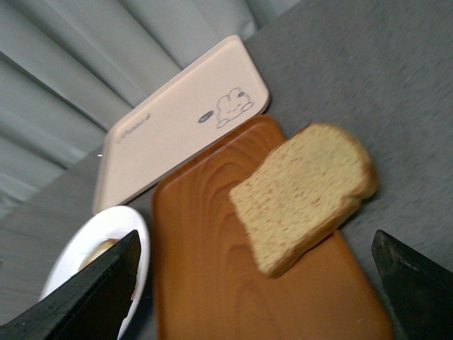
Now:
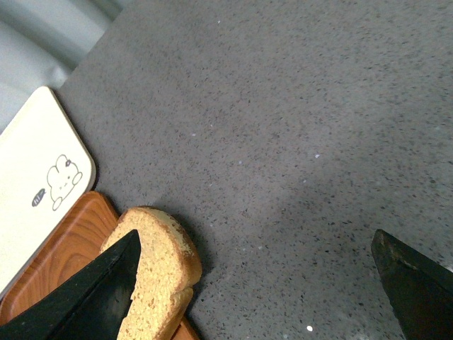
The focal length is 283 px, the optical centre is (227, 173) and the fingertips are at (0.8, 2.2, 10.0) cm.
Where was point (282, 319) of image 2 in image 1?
out of view
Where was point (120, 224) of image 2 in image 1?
[298, 135]
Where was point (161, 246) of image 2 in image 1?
[343, 154]
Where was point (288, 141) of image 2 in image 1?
out of view
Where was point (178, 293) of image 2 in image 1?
[351, 197]
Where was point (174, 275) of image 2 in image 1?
[352, 179]
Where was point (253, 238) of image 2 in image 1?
[436, 180]
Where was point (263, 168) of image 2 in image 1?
out of view
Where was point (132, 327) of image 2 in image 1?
[285, 219]
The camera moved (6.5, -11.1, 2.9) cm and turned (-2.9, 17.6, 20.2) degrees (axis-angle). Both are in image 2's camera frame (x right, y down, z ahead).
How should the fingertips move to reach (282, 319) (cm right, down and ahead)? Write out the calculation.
In image 1: out of view, so can't triangulate
Depth by eye: about 21.6 cm
Right of the camera: about 4.2 cm
Down from the camera: about 11.3 cm
Offset = (right, down, depth) - fingertips = (4.2, 11.3, 21.6) - (0.8, 2.2, 10.0) = (3.4, 9.1, 11.6) cm
Between the fingers? no
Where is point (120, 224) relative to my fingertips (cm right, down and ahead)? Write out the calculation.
In image 1: (298, 135)
Lens distortion: small
With the camera's turn undone = (298, 135) rotated by (2.9, -17.6, -20.2) degrees = (192, 115)
Parallax in y = 115 - 224 = -109 px
Pixels from centre = 115 - 173 = -58 px
Depth = (focal length * move down - pixels from centre * move ahead) / parallax = (283 * (-11.1) - (-58) * 2.9) / (-109) = (-3141.3 - (-168.2)) / (-109) = -2973.1 / (-109) = 27.3 cm
Right of the camera = (x - centre x) * depth / focal length = (120 - 227) * 27.3 / 283 = -10.3 cm
Down from the camera = (y - centre y) * depth / focal length = (224 - 173) * 27.3 / 283 = 4.9 cm
Offset = (right, down, depth) - fingertips = (-10.3, 4.9, 27.3) - (0.8, 2.2, 10.0) = (-11.1, 2.7, 17.3) cm
Between the fingers? no
